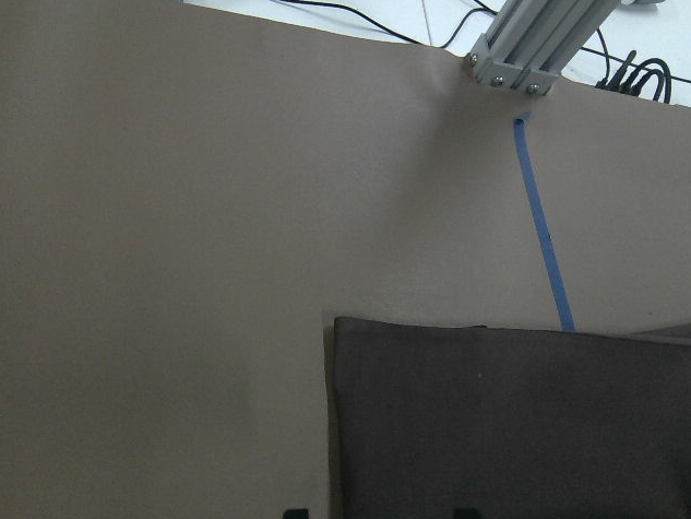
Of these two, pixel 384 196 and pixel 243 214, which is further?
pixel 384 196

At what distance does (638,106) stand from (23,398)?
1.688 feet

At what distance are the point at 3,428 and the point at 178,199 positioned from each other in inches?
5.47

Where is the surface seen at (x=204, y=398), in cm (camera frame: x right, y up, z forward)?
(-6.8, -6.7, 24.6)

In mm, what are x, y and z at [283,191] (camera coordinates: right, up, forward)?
(-38, 41, 311)

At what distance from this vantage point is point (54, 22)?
0.32 m

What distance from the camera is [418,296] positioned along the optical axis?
0.31 meters

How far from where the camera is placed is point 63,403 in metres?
0.23

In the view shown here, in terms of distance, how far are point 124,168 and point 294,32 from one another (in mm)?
169

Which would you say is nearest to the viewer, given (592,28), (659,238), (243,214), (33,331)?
(33,331)

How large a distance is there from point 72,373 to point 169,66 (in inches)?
7.91

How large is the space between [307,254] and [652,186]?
30.5 cm

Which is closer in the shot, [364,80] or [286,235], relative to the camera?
[286,235]

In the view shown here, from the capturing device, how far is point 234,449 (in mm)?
240

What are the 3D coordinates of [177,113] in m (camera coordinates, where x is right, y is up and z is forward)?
(-0.104, 0.090, 0.314)

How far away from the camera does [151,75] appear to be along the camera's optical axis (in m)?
0.32

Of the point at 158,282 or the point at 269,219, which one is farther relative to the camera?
the point at 269,219

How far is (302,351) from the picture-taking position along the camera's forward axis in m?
0.27

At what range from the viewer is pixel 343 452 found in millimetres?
252

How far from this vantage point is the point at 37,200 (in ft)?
0.87

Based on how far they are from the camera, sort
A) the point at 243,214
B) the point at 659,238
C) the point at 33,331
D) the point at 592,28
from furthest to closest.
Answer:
the point at 659,238, the point at 592,28, the point at 243,214, the point at 33,331

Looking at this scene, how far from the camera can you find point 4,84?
0.29 meters

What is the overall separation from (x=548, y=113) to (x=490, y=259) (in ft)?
0.53
